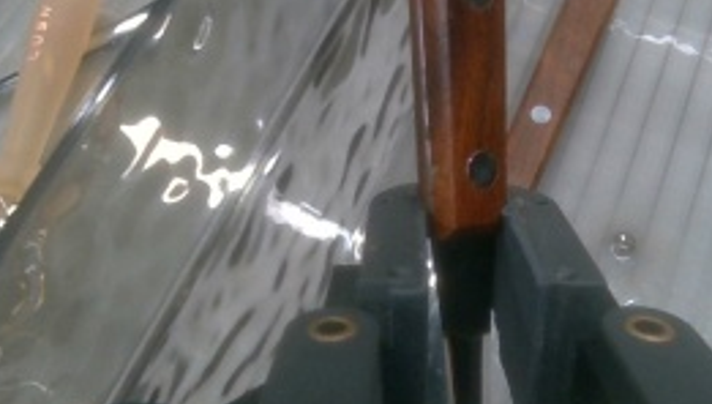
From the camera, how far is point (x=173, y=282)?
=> roughly 170 mm
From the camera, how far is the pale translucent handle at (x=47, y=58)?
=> roughly 204 mm
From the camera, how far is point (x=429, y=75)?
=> roughly 80 mm
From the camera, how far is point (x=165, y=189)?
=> roughly 150 mm
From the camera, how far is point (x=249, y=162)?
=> roughly 185 mm
